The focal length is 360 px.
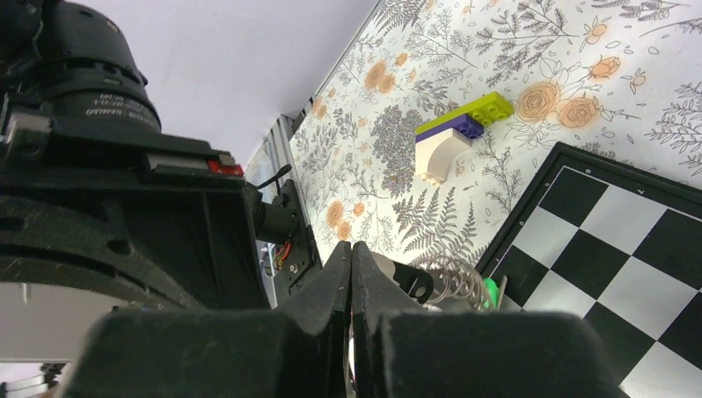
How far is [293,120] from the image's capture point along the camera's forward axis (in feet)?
2.675

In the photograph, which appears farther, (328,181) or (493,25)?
(328,181)

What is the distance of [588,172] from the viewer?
0.257 meters

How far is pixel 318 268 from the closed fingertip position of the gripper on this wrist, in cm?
38.7

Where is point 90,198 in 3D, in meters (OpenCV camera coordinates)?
(-0.102, -0.002, 0.137)

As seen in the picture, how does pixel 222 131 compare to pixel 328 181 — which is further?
pixel 222 131

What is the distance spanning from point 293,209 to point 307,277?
0.430ft

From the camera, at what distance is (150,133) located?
15.9 centimetres

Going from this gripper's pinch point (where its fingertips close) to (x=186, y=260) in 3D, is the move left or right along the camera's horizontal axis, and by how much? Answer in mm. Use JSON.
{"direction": "left", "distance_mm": 75}

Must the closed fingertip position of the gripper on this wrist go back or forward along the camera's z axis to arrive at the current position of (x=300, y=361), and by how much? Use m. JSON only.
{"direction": "back", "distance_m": 0.109}

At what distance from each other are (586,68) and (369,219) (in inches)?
10.92

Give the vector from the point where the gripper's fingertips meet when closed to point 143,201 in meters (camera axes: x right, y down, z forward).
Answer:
(-0.091, -0.019, 0.005)

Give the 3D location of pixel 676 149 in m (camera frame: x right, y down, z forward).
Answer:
(0.216, -0.036, 0.237)

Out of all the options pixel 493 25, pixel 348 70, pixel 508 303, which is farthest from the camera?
pixel 348 70

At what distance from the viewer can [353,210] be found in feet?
1.630

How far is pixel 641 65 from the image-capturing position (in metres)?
0.267

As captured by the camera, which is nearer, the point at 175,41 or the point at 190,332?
the point at 190,332

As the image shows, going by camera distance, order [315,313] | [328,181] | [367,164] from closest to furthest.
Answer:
[315,313] → [367,164] → [328,181]

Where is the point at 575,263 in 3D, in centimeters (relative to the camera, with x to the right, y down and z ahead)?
(15.4, 4.2, 24.7)

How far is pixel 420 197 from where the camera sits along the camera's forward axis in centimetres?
40.6

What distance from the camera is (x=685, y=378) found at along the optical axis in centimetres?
19.1

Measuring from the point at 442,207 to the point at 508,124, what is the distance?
0.104 meters

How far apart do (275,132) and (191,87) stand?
187 millimetres

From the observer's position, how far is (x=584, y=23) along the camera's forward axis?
1.019ft

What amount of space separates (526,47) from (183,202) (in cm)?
34.5

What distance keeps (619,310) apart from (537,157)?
0.460 feet

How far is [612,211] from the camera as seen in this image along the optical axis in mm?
239
